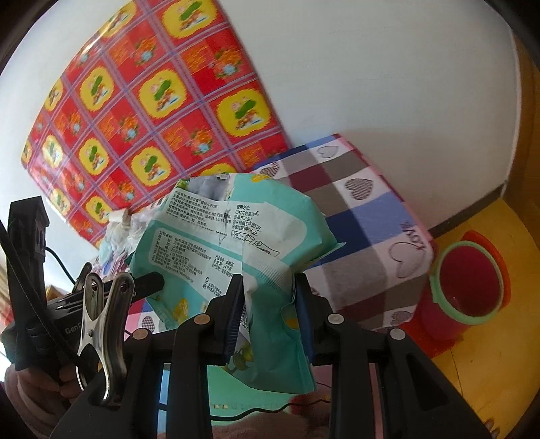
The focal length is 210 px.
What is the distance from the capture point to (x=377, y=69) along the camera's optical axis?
35.4cm

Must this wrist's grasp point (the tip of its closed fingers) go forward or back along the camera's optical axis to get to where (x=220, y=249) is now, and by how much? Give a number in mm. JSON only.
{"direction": "forward", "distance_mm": 23}

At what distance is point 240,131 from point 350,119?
284mm

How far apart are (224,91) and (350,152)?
1.008 ft

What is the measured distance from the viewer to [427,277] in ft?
0.729

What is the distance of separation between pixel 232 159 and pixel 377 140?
1.352 feet

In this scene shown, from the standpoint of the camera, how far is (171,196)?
0.181m

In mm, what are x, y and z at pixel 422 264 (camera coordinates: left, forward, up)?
(-193, 209, -48)

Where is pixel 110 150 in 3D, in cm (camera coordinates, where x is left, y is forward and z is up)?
(44.6, 42.6, 21.4)

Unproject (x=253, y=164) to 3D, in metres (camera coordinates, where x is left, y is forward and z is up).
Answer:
(0.044, 0.532, 0.165)

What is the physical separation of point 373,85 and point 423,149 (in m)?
0.302

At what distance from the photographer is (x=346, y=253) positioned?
0.849 feet

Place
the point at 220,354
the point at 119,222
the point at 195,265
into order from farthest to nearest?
the point at 119,222 > the point at 195,265 > the point at 220,354

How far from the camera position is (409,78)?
35.9 centimetres

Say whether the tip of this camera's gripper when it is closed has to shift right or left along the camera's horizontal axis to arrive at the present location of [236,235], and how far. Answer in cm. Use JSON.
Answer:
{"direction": "left", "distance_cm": 2.5}

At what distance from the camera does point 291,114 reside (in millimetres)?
446

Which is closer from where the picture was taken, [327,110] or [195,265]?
[195,265]

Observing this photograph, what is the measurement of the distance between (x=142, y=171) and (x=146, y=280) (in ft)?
1.549

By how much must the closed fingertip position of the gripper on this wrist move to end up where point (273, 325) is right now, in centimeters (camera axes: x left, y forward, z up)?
(-0.1, -2.5, -1.7)

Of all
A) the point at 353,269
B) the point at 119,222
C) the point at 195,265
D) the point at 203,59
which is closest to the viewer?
the point at 195,265

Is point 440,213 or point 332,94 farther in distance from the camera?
point 440,213

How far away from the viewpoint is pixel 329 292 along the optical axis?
0.234 metres

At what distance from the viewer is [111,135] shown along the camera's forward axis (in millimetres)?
396

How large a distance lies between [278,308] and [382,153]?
23.69 inches

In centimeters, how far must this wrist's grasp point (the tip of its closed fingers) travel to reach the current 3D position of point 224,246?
4.6

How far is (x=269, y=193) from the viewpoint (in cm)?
13.5
